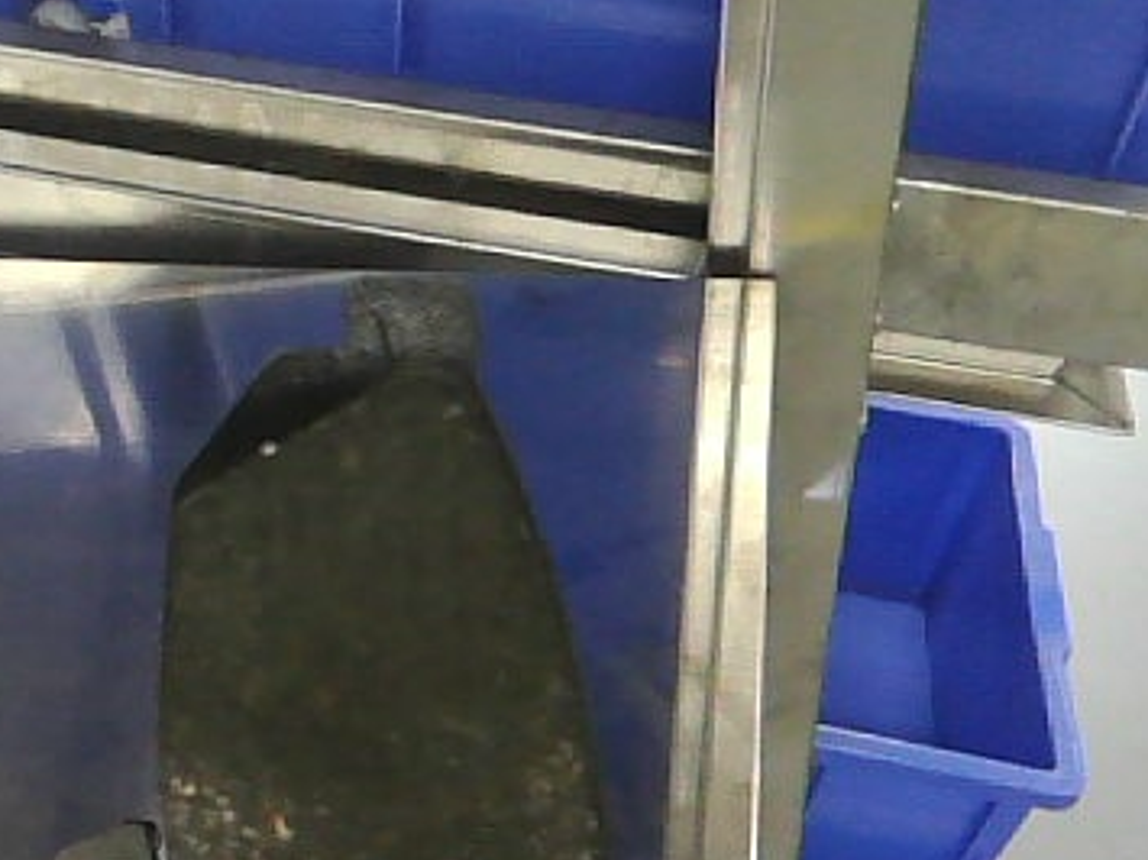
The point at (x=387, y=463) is 25 cm above the table.
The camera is 33 cm above the table.
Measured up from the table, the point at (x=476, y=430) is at 25 cm.
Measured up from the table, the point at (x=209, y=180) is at 2 cm.
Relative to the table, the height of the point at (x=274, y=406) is 25 cm.
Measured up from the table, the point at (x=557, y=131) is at 3 cm.
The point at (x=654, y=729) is 0 cm above the table.
